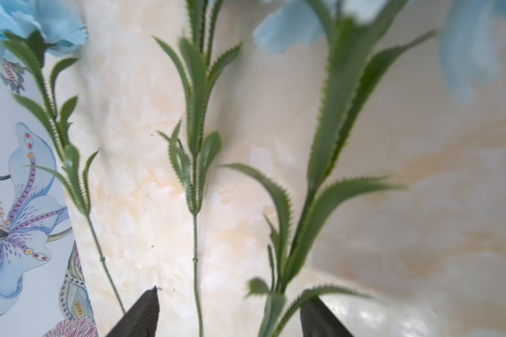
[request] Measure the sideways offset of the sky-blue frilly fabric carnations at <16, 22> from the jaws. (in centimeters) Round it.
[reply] 13 cm left.
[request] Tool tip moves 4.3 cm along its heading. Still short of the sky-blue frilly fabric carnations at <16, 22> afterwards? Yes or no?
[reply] Yes.
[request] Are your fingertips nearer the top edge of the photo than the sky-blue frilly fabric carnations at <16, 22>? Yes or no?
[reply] No.
